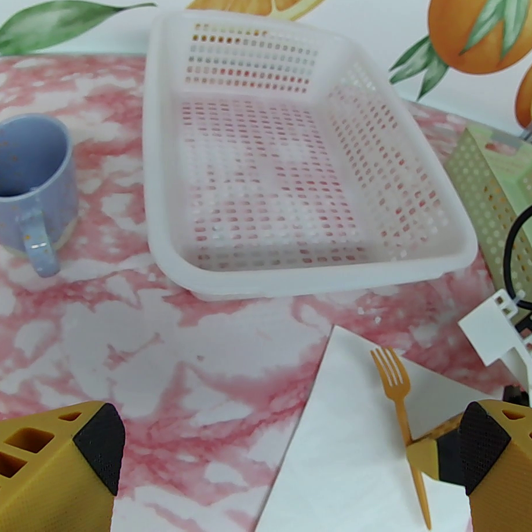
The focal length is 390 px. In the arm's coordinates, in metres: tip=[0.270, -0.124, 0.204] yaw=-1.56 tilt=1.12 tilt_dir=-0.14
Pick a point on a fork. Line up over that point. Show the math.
Fork: pixel (395, 380)
Where the gripper would land: (192, 456)
Gap right in the picture ≈ 0.174 m
Gap up in the picture ≈ 0.067 m
Picture right, in the arm's axes = (cos(yaw), sin(yaw)) = (cos(-1.56), sin(-1.56)) = (0.011, -1.000)
Picture up, in the arm's axes = (-sin(yaw), cos(yaw)) = (1.000, 0.011)
Move = gap right * picture right + gap up * picture up = 0.174 * (0.011, -1.000) + 0.067 * (1.000, 0.011) = (0.069, -0.173) m
New position = tip + move = (0.270, -0.124) + (0.069, -0.173) = (0.339, -0.297) m
Length of the move = sqrt(0.069^2 + (-0.173)^2) = 0.186 m
Lined up before moving (within 0.02 m)? 0.186 >= 0.02, so no
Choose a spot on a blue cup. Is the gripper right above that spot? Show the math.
Blue cup: pixel (22, 166)
Where the gripper would land: (192, 456)
Gap right in the picture ≈ -0.182 m
Gap up in the picture ≈ 0.202 m
Picture right, in the arm's axes = (cos(yaw), sin(yaw)) = (cos(-1.56), sin(-1.56)) = (0.011, -1.000)
Picture up, in the arm's axes = (-sin(yaw), cos(yaw)) = (1.000, 0.011)
Move = gap right * picture right + gap up * picture up = -0.182 * (0.011, -1.000) + 0.202 * (1.000, 0.011) = (0.200, 0.184) m
New position = tip + move = (0.270, -0.124) + (0.200, 0.184) = (0.470, 0.060) m
Length of the move = sqrt(0.200^2 + 0.184^2) = 0.272 m
Lined up (within 0.02 m)? 0.272 >= 0.02, so no
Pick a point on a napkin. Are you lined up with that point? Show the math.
Napkin: pixel (343, 475)
Where the gripper would land: (192, 456)
Gap right in the picture ≈ 0.119 m
Gap up in the picture ≈ -0.016 m
Picture right, in the arm's axes = (cos(yaw), sin(yaw)) = (cos(-1.56), sin(-1.56)) = (0.011, -1.000)
Picture up, in the arm's axes = (-sin(yaw), cos(yaw)) = (1.000, 0.011)
Move = gap right * picture right + gap up * picture up = 0.119 * (0.011, -1.000) + (-0.016) * (1.000, 0.011) = (-0.015, -0.119) m
New position = tip + move = (0.270, -0.124) + (-0.015, -0.119) = (0.255, -0.243) m
Length of the move = sqrt((-0.015)^2 + (-0.119)^2) = 0.120 m
Lined up (within 0.02 m)? 0.120 >= 0.02, so no
